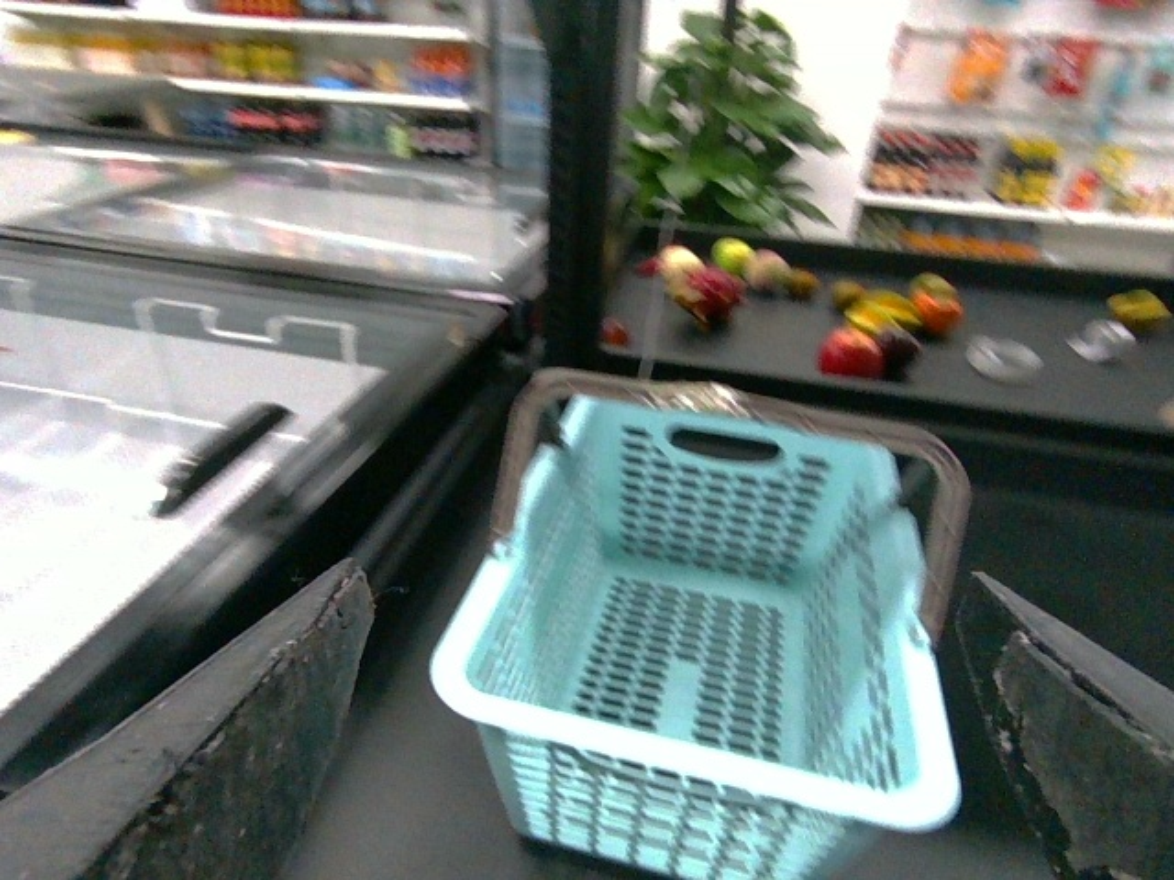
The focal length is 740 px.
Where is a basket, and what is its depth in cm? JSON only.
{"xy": [686, 649], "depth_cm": 70.3}
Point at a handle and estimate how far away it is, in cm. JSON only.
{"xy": [197, 466], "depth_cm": 62.3}
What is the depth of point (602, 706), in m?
0.644
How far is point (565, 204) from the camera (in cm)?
93.8
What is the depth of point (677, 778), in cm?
41.4
